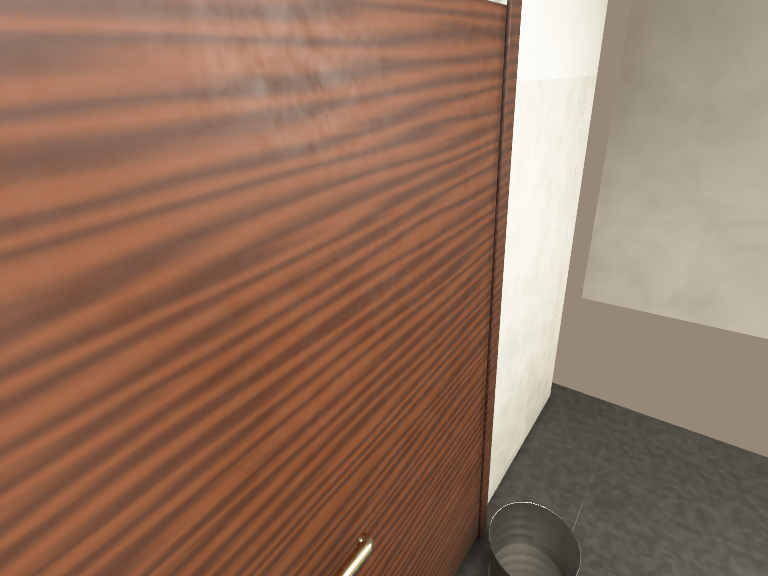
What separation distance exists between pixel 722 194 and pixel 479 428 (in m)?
2.931

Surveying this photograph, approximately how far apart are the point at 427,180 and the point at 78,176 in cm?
66.1

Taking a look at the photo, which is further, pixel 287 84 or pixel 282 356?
pixel 282 356

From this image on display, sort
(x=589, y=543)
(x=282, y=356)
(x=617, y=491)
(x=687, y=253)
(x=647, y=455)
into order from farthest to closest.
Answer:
(x=687, y=253) > (x=647, y=455) > (x=617, y=491) > (x=589, y=543) > (x=282, y=356)

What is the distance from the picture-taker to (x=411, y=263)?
0.931m

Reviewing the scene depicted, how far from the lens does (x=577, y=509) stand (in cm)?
206.0

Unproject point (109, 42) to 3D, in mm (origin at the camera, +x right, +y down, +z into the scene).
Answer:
(-274, -245, 398)

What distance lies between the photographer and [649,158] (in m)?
3.246

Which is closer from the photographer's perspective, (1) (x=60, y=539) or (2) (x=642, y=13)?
(1) (x=60, y=539)

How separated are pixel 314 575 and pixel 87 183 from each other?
0.916 metres

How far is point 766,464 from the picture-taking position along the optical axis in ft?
7.272

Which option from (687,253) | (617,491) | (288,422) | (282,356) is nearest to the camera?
(282,356)

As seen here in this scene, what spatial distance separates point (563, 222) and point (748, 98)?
6.594 ft

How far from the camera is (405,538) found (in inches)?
49.81

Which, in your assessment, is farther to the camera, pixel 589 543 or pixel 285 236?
pixel 589 543

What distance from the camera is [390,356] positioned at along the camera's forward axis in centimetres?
95.0

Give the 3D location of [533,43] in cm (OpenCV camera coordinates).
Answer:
(47.9, -78.3, 127.7)

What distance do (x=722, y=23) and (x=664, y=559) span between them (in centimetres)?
332.3

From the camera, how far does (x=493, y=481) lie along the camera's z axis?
6.925ft

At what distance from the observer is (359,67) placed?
66.8 cm

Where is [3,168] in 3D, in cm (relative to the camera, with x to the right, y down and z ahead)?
(-34.2, -10.7, 35.9)

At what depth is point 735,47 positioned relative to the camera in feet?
8.906

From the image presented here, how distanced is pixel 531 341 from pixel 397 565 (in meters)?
1.251
